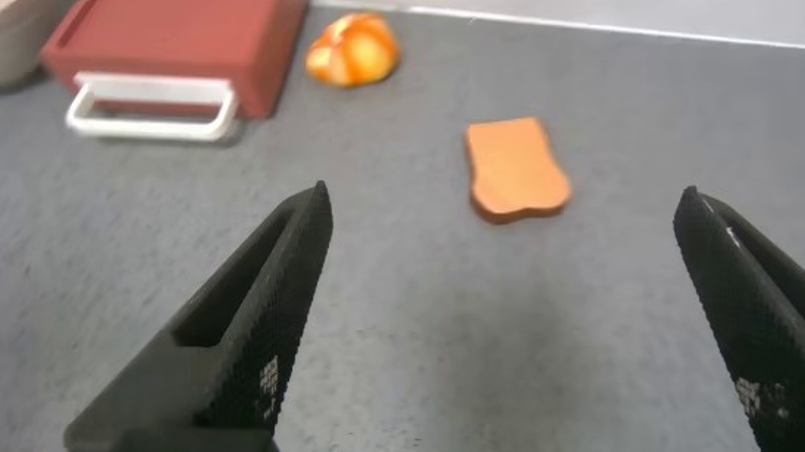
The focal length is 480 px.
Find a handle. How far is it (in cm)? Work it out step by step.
Pixel: (115, 87)
Opposite edges: (73, 103), (236, 111)
Size in pixels = sqrt((236 - 73)**2 + (111 - 103)**2) = 163 px
True size ~ 15.5 cm
Distance from the camera = focal length * true size / size in pixels = 480 * 15.5 / 163 = 45.6 cm
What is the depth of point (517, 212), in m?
0.447
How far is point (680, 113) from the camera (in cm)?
54.8
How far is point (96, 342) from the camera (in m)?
0.387
